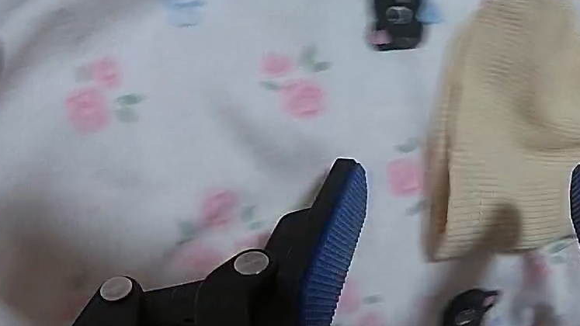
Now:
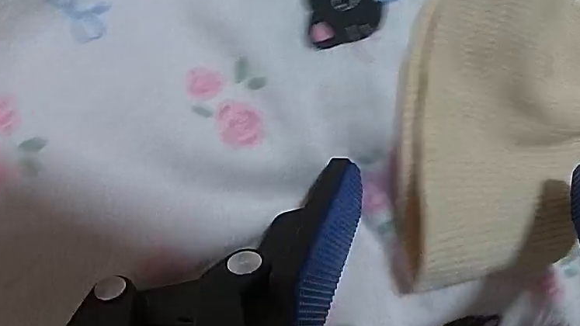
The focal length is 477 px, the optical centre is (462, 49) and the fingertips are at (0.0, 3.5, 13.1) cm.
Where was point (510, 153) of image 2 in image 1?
[519, 153]
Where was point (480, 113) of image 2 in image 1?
[497, 119]
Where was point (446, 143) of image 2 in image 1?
[470, 140]
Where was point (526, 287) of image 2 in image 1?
[522, 269]
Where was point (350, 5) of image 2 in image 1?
[400, 20]
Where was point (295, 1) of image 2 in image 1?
[360, 9]
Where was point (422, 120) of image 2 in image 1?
[453, 119]
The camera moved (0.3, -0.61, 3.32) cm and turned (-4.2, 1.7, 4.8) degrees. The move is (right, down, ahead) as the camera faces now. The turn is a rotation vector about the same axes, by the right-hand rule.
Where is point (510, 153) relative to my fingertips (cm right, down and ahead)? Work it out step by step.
In image 1: (519, 153)
Lens distortion: small
Without the rotation = (519, 153) rotated by (4.2, -1.7, -4.8) degrees = (511, 112)
Disparity in y = 112 - 153 = -41 px
Pixels from centre = 112 - 49 = 63 px
Depth = (focal length * move down - pixels from centre * move ahead) / disparity = (477 * (-0.61) - 63 * 3.32) / (-41) = (-290.97 - 209.16) / (-41) = -500.13 / (-41) = 12.2 cm
Right of the camera = (x - centre x) * depth / focal length = (510 - 462) * 12.2 / 477 = 1.2 cm
Down from the camera = (y - centre y) * depth / focal length = (153 - 49) * 12.2 / 477 = 2.7 cm
Offset = (right, down, depth) - fingertips = (1.2, 2.7, 12.2) - (0.0, 3.5, 13.1) = (1.2, -0.8, -0.9) cm
Between the fingers? yes
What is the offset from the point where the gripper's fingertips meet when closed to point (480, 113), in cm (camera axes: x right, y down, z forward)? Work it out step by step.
In image 1: (497, 119)
Lens distortion: small
Without the rotation = (497, 119) rotated by (4.2, -1.7, -4.8) degrees = (487, 81)
Disparity in y = 81 - 113 = -32 px
Pixels from centre = 81 - 49 = 32 px
Depth = (focal length * move down - pixels from centre * move ahead) / disparity = (477 * (-0.61) - 32 * 3.32) / (-32) = (-290.97 - 106.24) / (-32) = -397.21 / (-32) = 12.4 cm
Right of the camera = (x - centre x) * depth / focal length = (480 - 462) * 12.4 / 477 = 0.5 cm
Down from the camera = (y - centre y) * depth / focal length = (113 - 49) * 12.4 / 477 = 1.7 cm
Offset = (right, down, depth) - fingertips = (0.5, 1.7, 12.4) - (0.0, 3.5, 13.1) = (0.5, -1.8, -0.7) cm
Between the fingers? no
